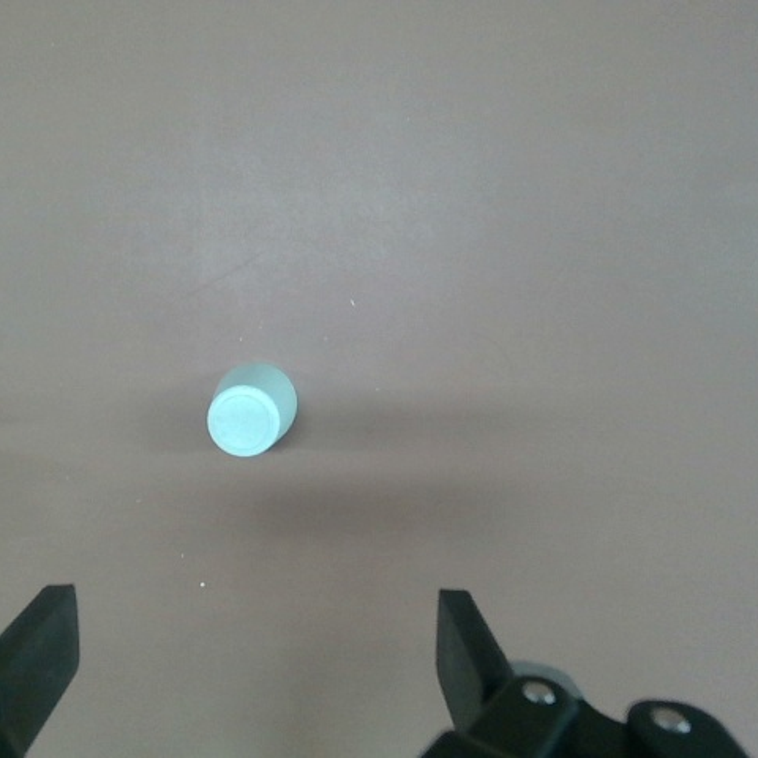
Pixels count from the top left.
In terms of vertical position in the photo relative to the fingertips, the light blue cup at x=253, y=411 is further up.
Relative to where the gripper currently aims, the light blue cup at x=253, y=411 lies 0.025 m to the left and 0.001 m up.
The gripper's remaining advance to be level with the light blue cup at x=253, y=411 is 0.308 m.
